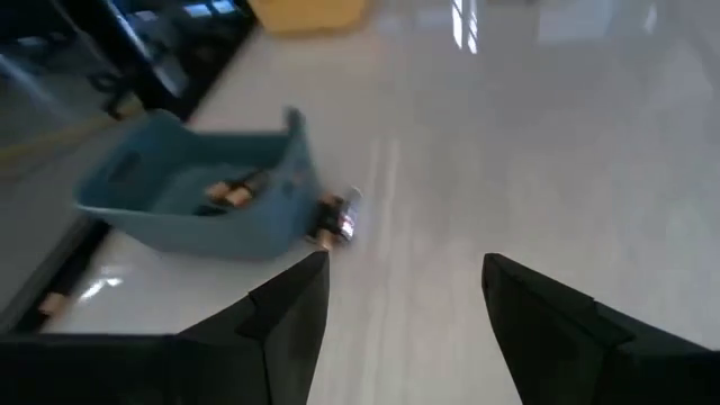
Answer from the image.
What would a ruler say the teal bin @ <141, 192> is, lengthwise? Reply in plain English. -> 0.172 metres, roughly.
